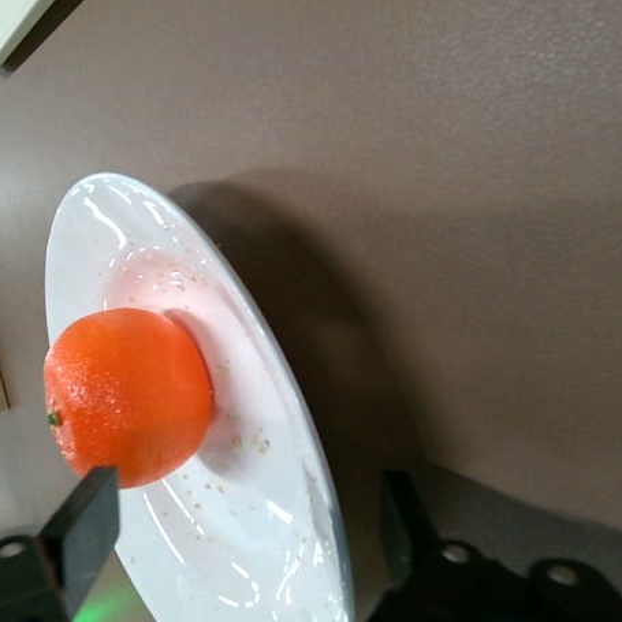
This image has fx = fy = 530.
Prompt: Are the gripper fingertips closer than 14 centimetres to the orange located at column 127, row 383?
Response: yes

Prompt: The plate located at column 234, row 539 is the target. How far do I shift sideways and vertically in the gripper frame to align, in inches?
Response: left: 0.5 inches / down: 2.5 inches

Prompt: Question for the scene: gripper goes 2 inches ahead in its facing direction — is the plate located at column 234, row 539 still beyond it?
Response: yes

